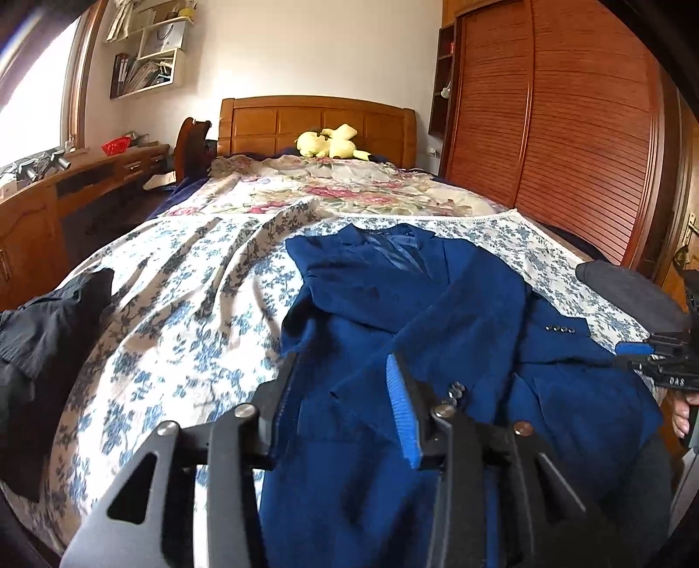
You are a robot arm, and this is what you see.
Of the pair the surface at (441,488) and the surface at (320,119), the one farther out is the surface at (320,119).
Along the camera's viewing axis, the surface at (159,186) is 45.7 inches out.
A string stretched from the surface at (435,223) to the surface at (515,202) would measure 28.2 inches.
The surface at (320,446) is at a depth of 6.7 inches.
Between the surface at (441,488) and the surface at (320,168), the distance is 62.6 inches.
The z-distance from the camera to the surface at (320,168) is 56.5 inches.
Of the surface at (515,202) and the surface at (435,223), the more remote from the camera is the surface at (515,202).
